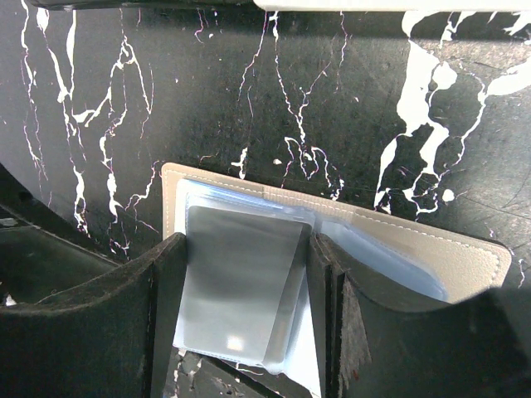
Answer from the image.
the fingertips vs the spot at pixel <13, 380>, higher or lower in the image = higher
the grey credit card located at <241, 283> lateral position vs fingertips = left: 0.4 centimeters
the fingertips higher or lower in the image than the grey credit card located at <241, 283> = higher
